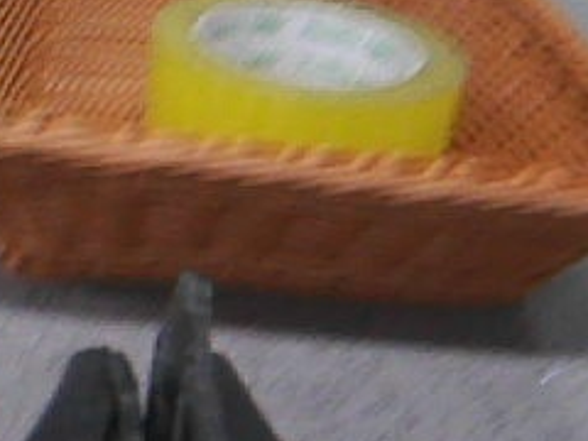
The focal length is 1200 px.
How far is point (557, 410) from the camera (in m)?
0.349
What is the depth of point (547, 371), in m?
0.367
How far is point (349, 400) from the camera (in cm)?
34.1
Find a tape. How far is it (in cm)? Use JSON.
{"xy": [368, 89], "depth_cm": 38.4}
